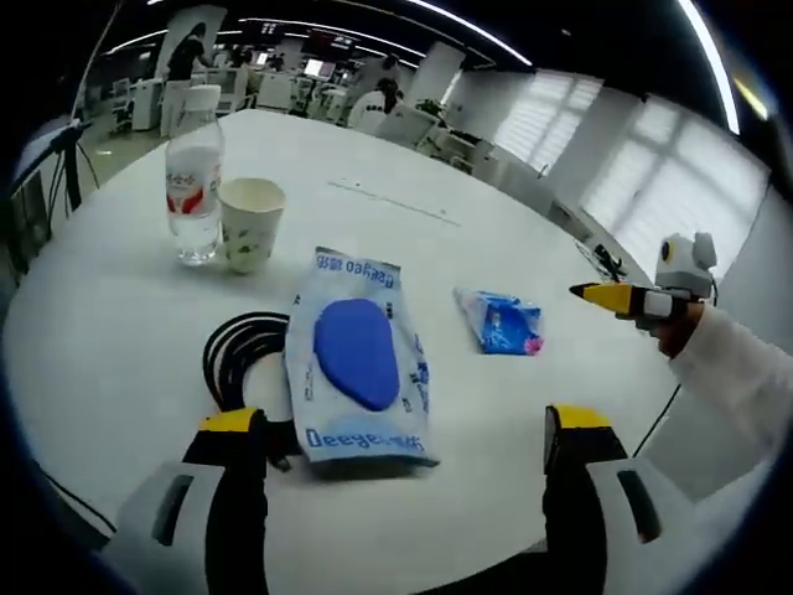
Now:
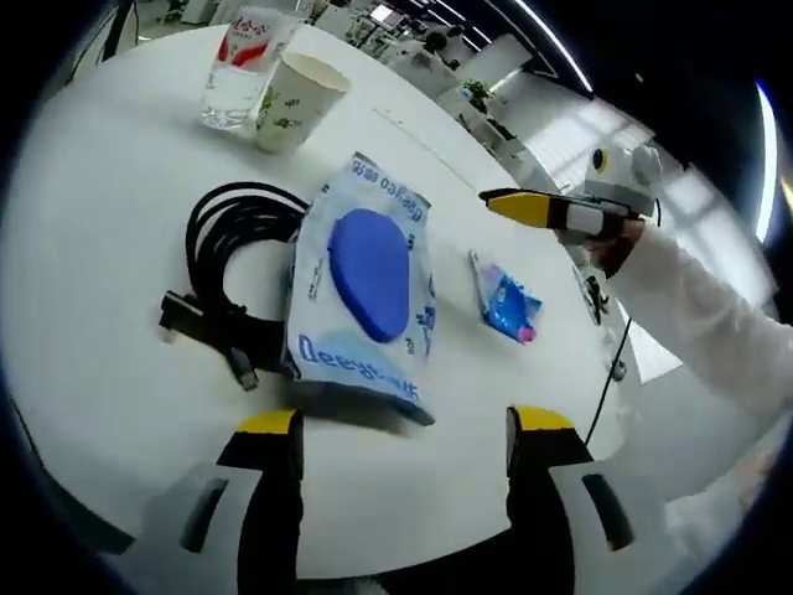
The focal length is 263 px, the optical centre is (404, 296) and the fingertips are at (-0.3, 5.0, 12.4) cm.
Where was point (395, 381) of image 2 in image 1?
[396, 440]
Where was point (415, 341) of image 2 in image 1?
[411, 400]
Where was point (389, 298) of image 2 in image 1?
[378, 370]
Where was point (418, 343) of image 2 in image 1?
[414, 401]
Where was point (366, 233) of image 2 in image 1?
[344, 322]
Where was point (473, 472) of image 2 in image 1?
[490, 500]
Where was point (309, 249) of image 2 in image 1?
[297, 360]
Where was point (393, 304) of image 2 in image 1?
[383, 374]
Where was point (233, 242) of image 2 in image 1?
[243, 364]
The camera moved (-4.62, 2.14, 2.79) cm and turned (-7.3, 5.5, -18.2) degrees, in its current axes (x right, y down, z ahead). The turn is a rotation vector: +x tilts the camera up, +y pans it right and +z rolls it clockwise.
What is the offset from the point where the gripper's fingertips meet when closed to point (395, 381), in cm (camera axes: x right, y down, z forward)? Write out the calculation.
Same point in image 1: (396, 440)
Lens distortion: too large to triangulate
Depth ≈ 14.4 cm
Right of the camera ≈ -0.5 cm
Down from the camera ≈ 4.9 cm
From the fingertips = (right, down, depth) - fingertips = (-0.5, 4.9, 14.4) - (-0.3, 5.0, 12.4) = (-0.2, -0.1, 2.0) cm
Is that point where the fingertips would close? no
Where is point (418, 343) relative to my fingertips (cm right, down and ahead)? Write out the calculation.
Same point in image 1: (414, 401)
Lens distortion: small
Without the rotation = (414, 401) rotated by (7.3, -5.5, 18.2) degrees = (362, 359)
Disparity in x = 362 - 418 = -56 px
Pixels from centre = 362 - 404 = -42 px
Depth = (focal length * move right - pixels from centre * move ahead) / disparity = (263 * (-4.62) - (-42) * 2.79) / (-56) = (-1215.06 - (-117.18)) / (-56) = -1097.88 / (-56) = 19.6 cm
Right of the camera = (x - centre x) * depth / focal length = (418 - 404) * 19.6 / 263 = 1.0 cm
Down from the camera = (y - centre y) * depth / focal length = (343 - 296) * 19.6 / 263 = 3.5 cm
From the fingertips = (right, down, depth) - fingertips = (1.0, 3.5, 19.6) - (-0.3, 5.0, 12.4) = (1.3, -1.5, 7.2) cm
Is that point where the fingertips would close? no
